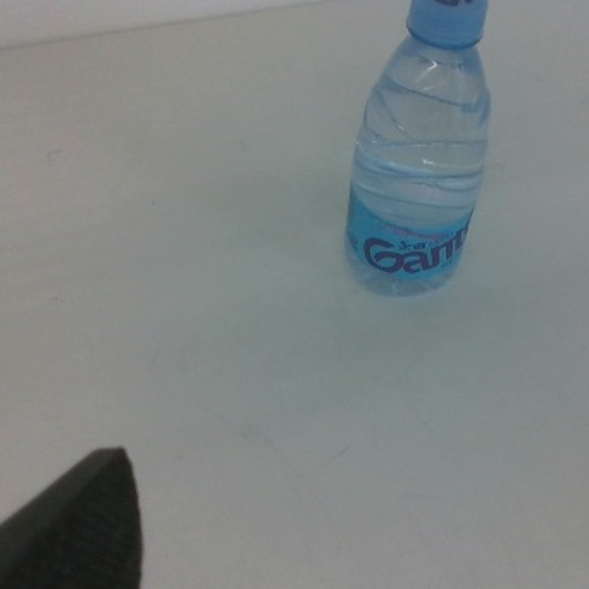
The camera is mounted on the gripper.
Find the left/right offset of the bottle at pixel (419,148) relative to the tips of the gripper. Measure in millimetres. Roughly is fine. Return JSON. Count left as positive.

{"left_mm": -24}

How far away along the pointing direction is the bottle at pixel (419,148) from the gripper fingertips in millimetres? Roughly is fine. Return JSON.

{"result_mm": 249}

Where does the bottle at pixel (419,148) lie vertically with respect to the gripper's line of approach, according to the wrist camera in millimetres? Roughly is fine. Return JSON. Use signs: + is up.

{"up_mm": 8}

